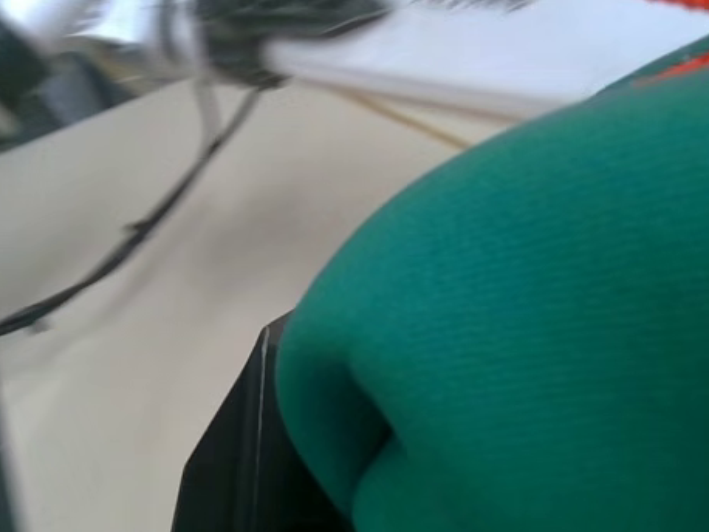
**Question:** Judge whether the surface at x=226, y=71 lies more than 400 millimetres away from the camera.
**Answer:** No.

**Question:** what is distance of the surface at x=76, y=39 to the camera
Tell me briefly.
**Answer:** Approximately 318 millimetres.

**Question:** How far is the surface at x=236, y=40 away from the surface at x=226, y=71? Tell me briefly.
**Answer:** 21 millimetres or so.

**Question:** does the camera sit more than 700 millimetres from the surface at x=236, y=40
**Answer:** No.

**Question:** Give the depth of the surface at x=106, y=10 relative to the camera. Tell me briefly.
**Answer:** Approximately 316 millimetres.

